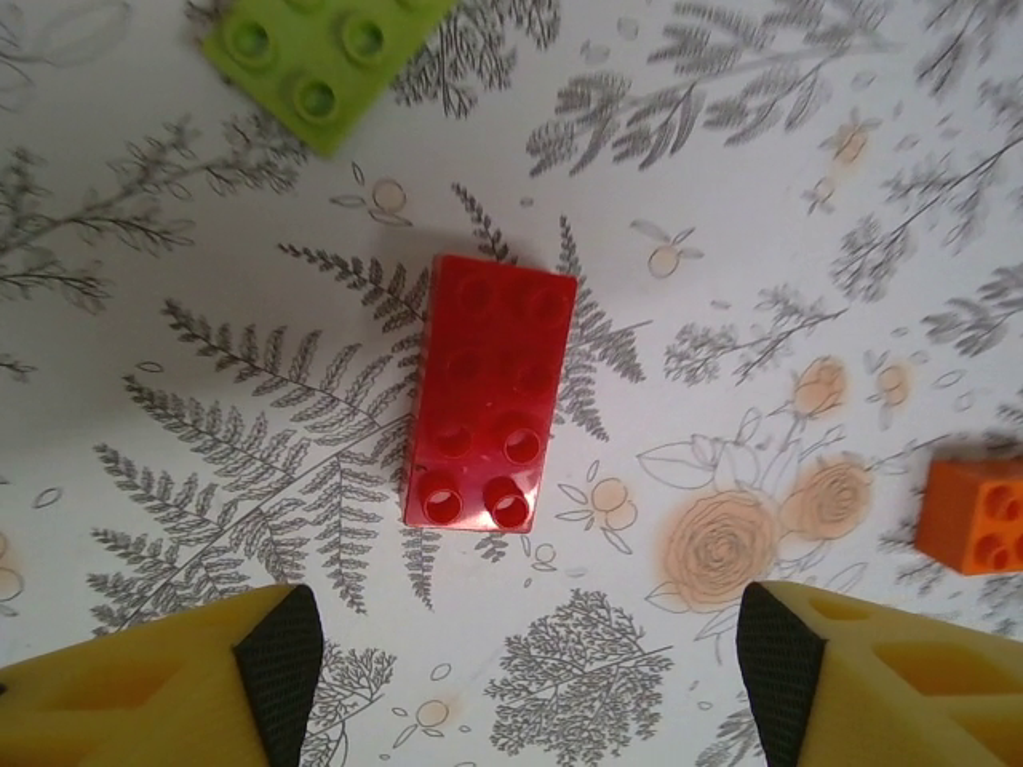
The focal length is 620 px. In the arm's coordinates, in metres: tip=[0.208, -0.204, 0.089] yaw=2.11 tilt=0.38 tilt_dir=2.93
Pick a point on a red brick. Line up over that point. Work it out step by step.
Red brick: at (488, 392)
Spot straight below the gripper: (466, 493)
Offset right in the image ≈ 0.006 m
Offset up in the image ≈ 0.024 m
Image right, in the arm's axes = (cos(yaw), sin(yaw)) = (cos(2.11), sin(2.11)) = (-0.513, 0.858)
Image up, in the arm's axes = (-sin(yaw), cos(yaw)) = (-0.858, -0.513)
Move = offset right * image right + offset up * image up = 0.006 * (-0.513, 0.858) + 0.024 * (-0.858, -0.513) = (-0.024, -0.007) m
Target = tip + move = (0.208, -0.204) + (-0.024, -0.007) = (0.184, -0.211) m
Distance to move = sqrt((-0.024)^2 + (-0.007)^2) = 0.025 m
Lined up already (within 0.02 m)? 0.025 >= 0.02, so no
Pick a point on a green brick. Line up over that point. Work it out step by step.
Green brick: at (322, 55)
Spot straight below the gripper: (466, 493)
Offset right in the image ≈ -0.025 m
Offset up in the image ≈ 0.097 m
Image right, in the arm's axes = (cos(yaw), sin(yaw)) = (cos(2.11), sin(2.11)) = (-0.513, 0.858)
Image up, in the arm's axes = (-sin(yaw), cos(yaw)) = (-0.858, -0.513)
Move = offset right * image right + offset up * image up = -0.025 * (-0.513, 0.858) + 0.097 * (-0.858, -0.513) = (-0.070, -0.071) m
Target = tip + move = (0.208, -0.204) + (-0.070, -0.071) = (0.138, -0.275) m
Distance to move = sqrt((-0.070)^2 + (-0.071)^2) = 0.100 m
Lined up already (within 0.02 m)? 0.100 >= 0.02, so no
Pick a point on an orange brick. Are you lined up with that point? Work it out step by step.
Orange brick: at (979, 515)
Spot straight below the gripper: (466, 493)
Offset right in the image ≈ 0.160 m
Offset up in the image ≈ -0.026 m
Image right, in the arm's axes = (cos(yaw), sin(yaw)) = (cos(2.11), sin(2.11)) = (-0.513, 0.858)
Image up, in the arm's axes = (-sin(yaw), cos(yaw)) = (-0.858, -0.513)
Move = offset right * image right + offset up * image up = 0.160 * (-0.513, 0.858) + (-0.026) * (-0.858, -0.513) = (-0.060, 0.151) m
Target = tip + move = (0.208, -0.204) + (-0.060, 0.151) = (0.148, -0.053) m
Distance to move = sqrt((-0.060)^2 + 0.151^2) = 0.162 m
Lined up (within 0.02 m)? 0.162 >= 0.02, so no
